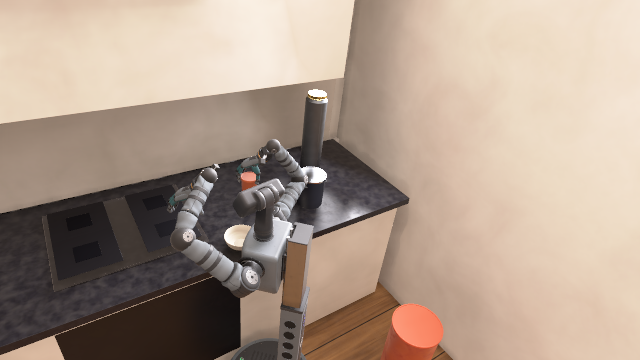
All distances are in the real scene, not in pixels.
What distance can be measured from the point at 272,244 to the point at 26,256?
3.510ft

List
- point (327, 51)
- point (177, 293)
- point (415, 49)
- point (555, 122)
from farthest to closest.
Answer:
point (415, 49) > point (327, 51) > point (177, 293) > point (555, 122)

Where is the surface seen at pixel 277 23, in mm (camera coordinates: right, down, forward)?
(-183, -675, 1734)

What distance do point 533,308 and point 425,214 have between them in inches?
29.09

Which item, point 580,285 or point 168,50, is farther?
point 580,285

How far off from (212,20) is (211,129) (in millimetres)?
787

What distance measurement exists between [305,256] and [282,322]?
1.318 ft

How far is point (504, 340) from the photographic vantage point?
84.15 inches

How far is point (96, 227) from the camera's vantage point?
6.076ft

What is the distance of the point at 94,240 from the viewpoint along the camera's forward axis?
178.4cm

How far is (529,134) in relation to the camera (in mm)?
1755

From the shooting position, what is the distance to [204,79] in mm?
1682

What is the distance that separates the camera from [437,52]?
80.93 inches

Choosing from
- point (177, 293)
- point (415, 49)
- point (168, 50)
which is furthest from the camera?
point (415, 49)

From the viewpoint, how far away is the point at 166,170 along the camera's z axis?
7.332 ft

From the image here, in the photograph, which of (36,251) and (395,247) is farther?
(395,247)

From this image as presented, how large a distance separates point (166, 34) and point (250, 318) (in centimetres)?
148.7

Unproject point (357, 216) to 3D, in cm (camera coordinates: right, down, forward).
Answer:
(20.0, 19.5, 214.7)

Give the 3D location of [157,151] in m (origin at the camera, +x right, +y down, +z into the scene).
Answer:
(-0.867, -0.152, 2.146)

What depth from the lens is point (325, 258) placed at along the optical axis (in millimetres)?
2302

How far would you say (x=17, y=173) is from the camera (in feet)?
5.975

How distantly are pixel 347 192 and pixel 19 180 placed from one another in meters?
1.610

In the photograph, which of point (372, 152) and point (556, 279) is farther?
point (372, 152)
